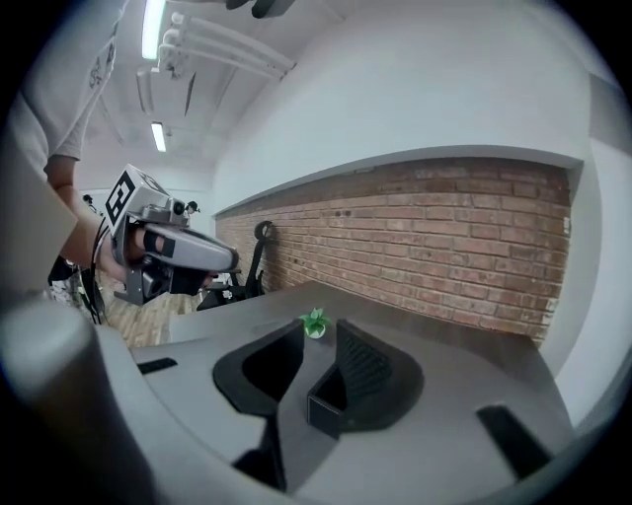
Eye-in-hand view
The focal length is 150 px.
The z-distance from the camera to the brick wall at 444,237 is 49.5 centimeters.
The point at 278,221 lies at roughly 132.5 centimeters from the camera.
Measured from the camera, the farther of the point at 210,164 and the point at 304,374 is the point at 210,164.
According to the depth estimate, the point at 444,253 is 49.7 centimeters from the camera.
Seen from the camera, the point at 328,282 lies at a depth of 93.7 centimeters.
